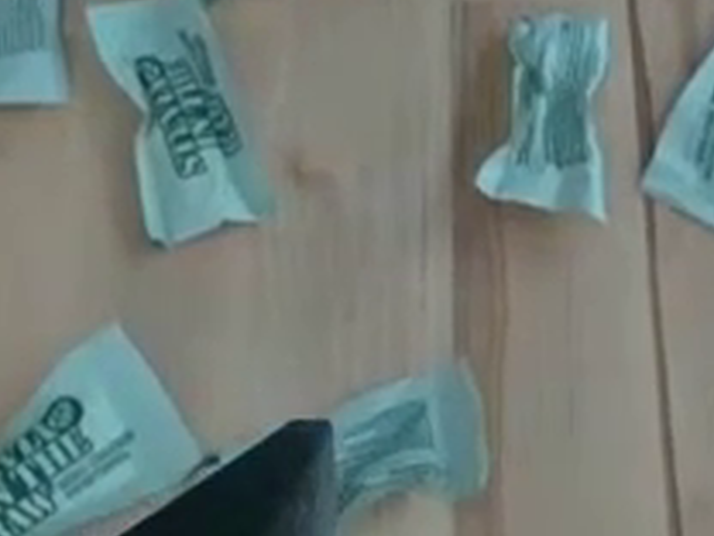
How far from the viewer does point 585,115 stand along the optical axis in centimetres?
24.5

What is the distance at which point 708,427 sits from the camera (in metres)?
0.228

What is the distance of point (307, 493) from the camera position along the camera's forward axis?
3.59 inches

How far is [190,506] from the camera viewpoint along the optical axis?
8.6 cm

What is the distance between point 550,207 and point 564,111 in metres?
0.024

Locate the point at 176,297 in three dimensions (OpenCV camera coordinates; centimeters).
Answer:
(-3.8, 0.6, 24.4)

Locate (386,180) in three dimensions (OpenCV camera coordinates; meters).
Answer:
(0.007, -0.020, 0.253)

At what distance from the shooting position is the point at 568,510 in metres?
0.222

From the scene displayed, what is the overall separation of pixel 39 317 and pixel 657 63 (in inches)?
5.97

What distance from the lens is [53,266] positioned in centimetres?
24.8

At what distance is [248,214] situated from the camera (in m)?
0.249

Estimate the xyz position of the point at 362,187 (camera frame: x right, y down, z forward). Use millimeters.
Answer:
(2, -18, 252)

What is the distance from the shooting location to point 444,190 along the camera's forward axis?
0.824ft

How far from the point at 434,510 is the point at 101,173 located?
10.5 centimetres

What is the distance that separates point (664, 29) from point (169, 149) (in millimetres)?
120

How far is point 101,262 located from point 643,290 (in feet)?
0.386

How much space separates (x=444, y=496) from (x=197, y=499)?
14.3cm

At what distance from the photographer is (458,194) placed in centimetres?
25.1
